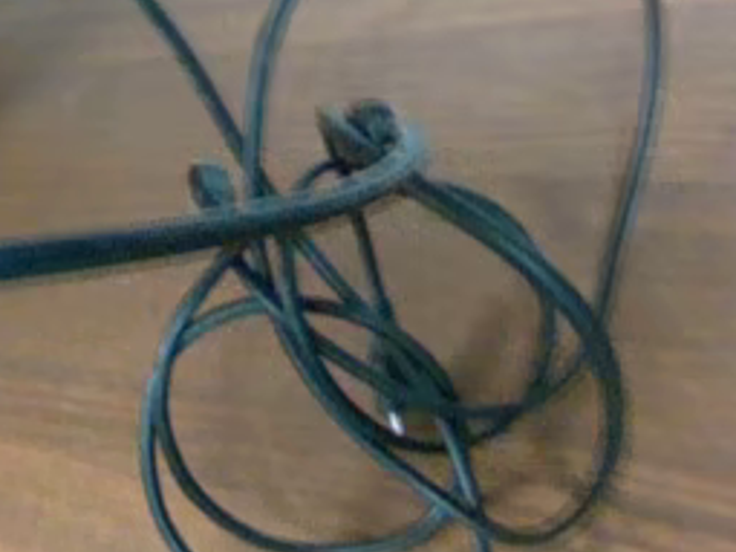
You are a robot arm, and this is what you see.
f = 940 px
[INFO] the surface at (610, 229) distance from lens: 15in.
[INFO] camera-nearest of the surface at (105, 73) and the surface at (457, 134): The surface at (457, 134).
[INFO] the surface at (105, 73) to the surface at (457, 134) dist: 12in.
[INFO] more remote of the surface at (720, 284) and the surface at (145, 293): The surface at (145, 293).
